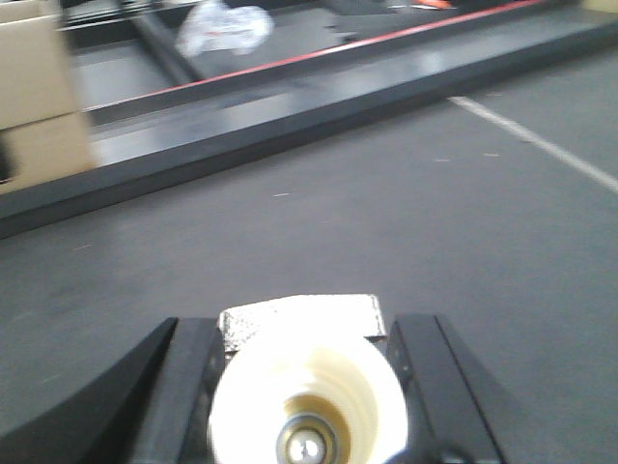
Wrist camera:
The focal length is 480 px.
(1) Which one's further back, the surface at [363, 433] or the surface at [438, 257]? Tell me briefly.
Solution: Looks like the surface at [438, 257].
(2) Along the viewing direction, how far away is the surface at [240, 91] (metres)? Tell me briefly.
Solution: It's about 1.103 m away.
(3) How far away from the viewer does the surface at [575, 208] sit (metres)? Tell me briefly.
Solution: Somewhere near 0.756 m.
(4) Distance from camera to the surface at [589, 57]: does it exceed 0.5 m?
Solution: yes
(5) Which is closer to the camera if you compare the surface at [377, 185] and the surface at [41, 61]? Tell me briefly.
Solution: The surface at [41, 61], by the look of it.
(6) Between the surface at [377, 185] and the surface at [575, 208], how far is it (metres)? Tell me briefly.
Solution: 0.310 m
